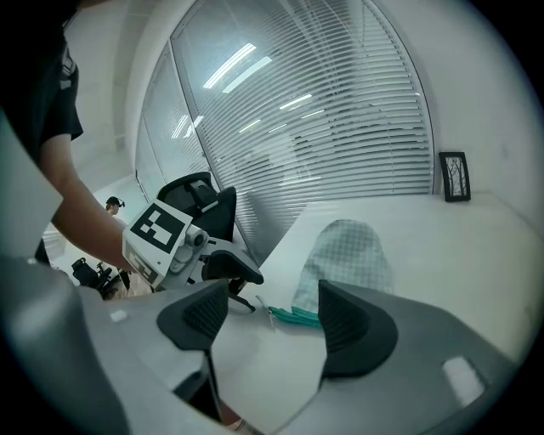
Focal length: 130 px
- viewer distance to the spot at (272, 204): 28 inches
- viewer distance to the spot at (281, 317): 6 inches
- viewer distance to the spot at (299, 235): 15 inches
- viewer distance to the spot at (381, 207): 14 inches
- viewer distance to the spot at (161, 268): 4 inches
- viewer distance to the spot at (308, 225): 16 inches
